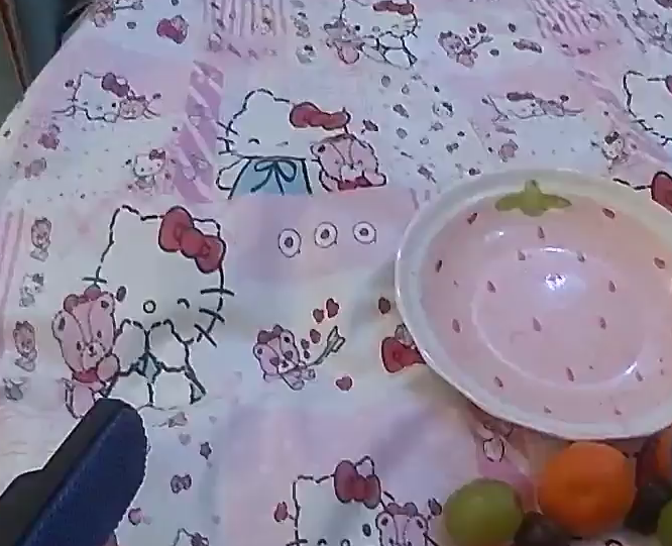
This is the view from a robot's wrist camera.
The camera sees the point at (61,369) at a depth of 30.9 centimeters.
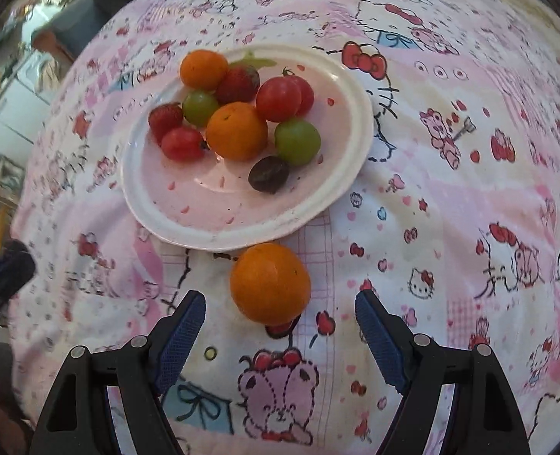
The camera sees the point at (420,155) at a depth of 14.0 centimeters.
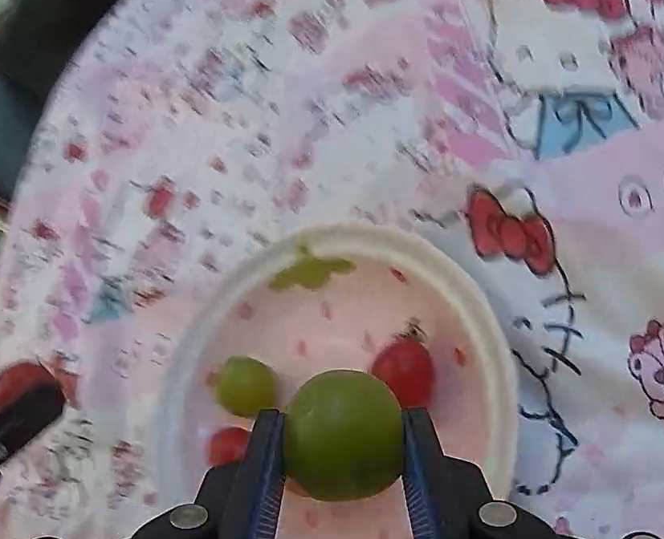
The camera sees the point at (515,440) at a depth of 15.9 centimeters.
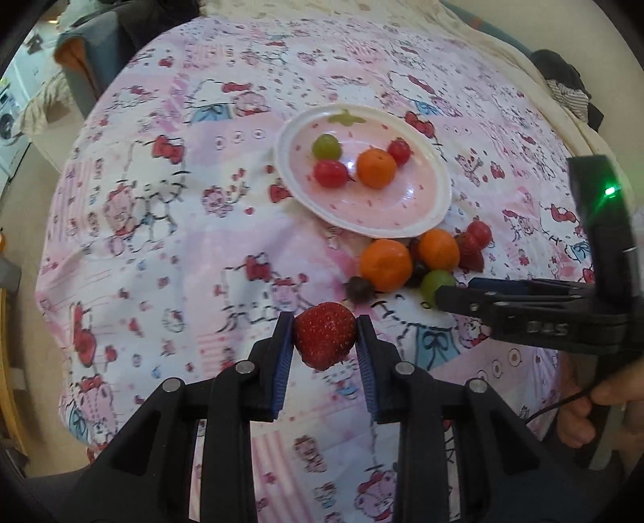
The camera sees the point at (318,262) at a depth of 20.4 centimeters.
